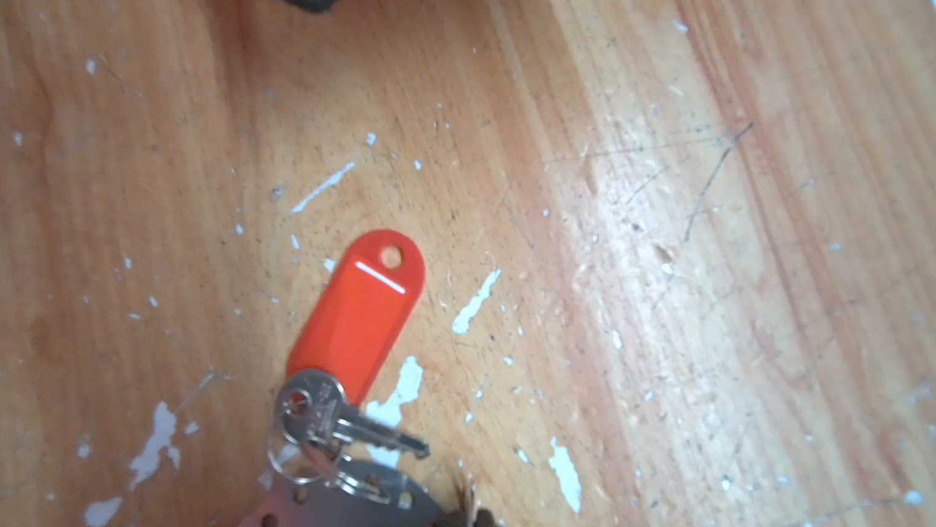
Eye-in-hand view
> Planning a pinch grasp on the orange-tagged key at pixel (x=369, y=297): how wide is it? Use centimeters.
2.2 cm
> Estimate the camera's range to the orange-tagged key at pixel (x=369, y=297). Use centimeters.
10.9 cm
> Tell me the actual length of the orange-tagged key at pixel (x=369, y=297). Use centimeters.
3.9 cm
